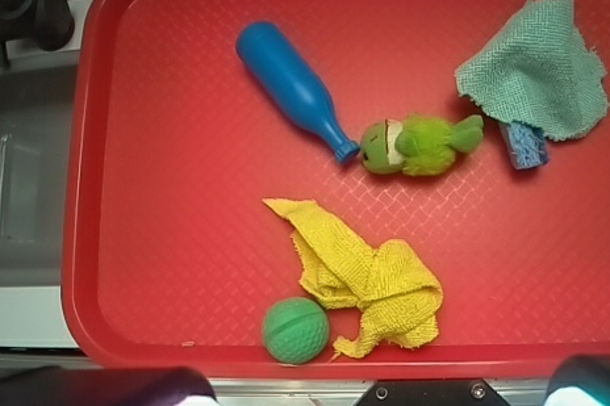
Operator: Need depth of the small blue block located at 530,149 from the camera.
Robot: 28.7 centimeters
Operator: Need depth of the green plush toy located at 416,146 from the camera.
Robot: 27.7 centimeters
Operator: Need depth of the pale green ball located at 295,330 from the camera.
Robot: 26.5 centimeters
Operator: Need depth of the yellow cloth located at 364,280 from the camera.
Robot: 26.6 centimeters
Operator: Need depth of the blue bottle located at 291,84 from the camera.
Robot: 29.2 centimeters
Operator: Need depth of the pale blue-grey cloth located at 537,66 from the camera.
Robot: 27.6 centimeters
